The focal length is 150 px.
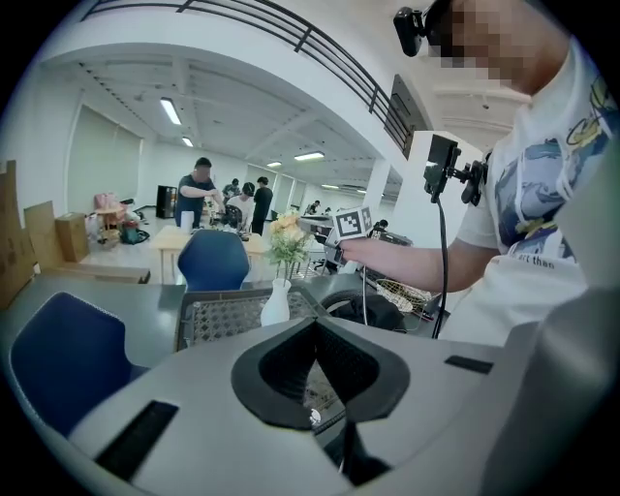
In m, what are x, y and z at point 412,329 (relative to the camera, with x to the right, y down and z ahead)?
(1.374, 1.129, 1.609)

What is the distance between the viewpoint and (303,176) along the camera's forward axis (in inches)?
211.29

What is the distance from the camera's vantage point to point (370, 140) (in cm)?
195.6

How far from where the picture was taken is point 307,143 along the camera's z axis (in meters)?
3.15

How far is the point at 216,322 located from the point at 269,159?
588.4cm

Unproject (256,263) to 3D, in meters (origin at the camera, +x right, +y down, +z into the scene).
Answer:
(-0.694, 0.213, 1.778)

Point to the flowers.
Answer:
[286, 237]

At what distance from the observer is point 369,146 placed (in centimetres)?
209.8

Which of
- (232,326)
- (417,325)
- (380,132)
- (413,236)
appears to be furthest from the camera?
(413,236)

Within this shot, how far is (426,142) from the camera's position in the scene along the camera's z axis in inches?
94.14

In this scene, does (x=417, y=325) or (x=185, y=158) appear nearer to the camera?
(x=417, y=325)

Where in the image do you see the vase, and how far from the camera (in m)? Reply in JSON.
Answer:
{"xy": [276, 303], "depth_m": 0.460}

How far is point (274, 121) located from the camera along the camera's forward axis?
2.40 metres

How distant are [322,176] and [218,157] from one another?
428.1 centimetres

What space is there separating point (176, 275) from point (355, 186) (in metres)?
5.26

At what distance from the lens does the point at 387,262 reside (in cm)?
31.7

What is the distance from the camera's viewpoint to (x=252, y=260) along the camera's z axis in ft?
5.70

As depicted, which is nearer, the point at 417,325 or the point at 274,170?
the point at 417,325

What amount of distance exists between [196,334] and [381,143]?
3167mm
